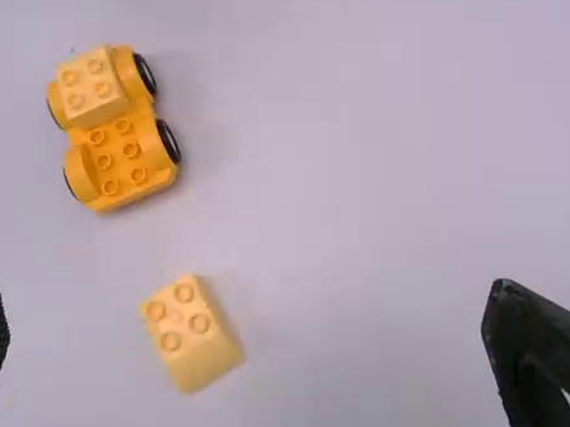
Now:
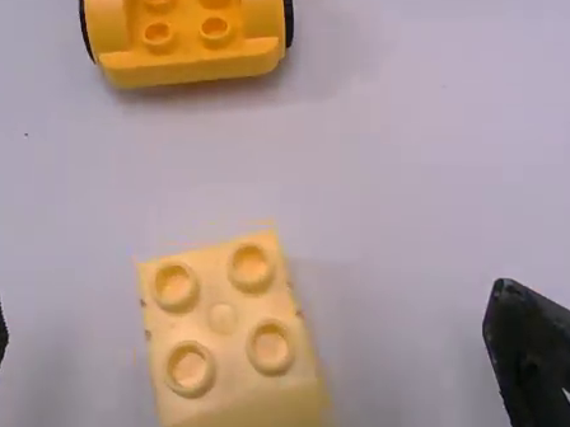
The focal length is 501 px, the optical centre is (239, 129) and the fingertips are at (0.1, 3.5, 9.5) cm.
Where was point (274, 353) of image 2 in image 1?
[200, 325]
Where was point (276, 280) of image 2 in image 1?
[195, 295]
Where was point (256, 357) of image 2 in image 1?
[194, 328]
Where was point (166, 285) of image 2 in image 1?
[152, 311]
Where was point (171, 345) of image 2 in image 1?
[160, 334]
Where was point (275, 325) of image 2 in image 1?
[198, 314]
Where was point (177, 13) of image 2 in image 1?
[116, 168]
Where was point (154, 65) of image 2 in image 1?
[114, 201]
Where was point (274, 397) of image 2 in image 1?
[204, 341]
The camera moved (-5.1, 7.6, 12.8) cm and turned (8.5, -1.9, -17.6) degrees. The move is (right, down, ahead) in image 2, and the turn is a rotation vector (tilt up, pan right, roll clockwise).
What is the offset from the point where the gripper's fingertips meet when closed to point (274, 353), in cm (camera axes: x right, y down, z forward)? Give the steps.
In image 1: (200, 325)
Lens distortion: small
Without the rotation = (200, 325) rotated by (-8.5, 1.9, 17.6) degrees = (141, 394)
Disparity in x = 141 − 274 = -133 px
Pixels from centre = 141 − 239 = -98 px
Depth = (focal length × move right − pixels from centre × move ahead) / disparity = (501 × (-5.1) − (-98) × 12.8) / (-133) = (-2555.1 − (-1254.4)) / (-133) = -1300.7 / (-133) = 9.8 cm
Right of the camera = (x − centre x) × depth / focal length = (274 − 239) × 9.8 / 501 = 0.7 cm
Down from the camera = (y − centre y) × depth / focal length = (353 − 129) × 9.8 / 501 = 4.4 cm
From the fingertips = (right, down, depth) − fingertips = (0.7, 4.4, 9.8) − (0.1, 3.5, 9.5) = (0.6, 0.9, 0.3) cm
Would the fingertips close on that exact spot? maybe
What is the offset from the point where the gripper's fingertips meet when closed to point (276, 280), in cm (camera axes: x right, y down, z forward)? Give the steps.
In image 1: (195, 295)
Lens distortion: small
Without the rotation = (195, 295) rotated by (-8.5, 1.9, 17.6) degrees = (147, 360)
Disparity in x = 147 − 276 = -129 px
Pixels from centre = 147 − 239 = -92 px
Depth = (focal length × move right − pixels from centre × move ahead) / disparity = (501 × (-5.1) − (-92) × 12.8) / (-129) = (-2555.1 − (-1177.6)) / (-129) = -1377.5 / (-129) = 10.7 cm
Right of the camera = (x − centre x) × depth / focal length = (276 − 239) × 10.7 / 501 = 0.8 cm
Down from the camera = (y − centre y) × depth / focal length = (280 − 129) × 10.7 / 501 = 3.2 cm
From the fingertips = (right, down, depth) − fingertips = (0.8, 3.2, 10.7) − (0.1, 3.5, 9.5) = (0.7, -0.3, 1.2) cm
Would the fingertips close on that exact spot? maybe
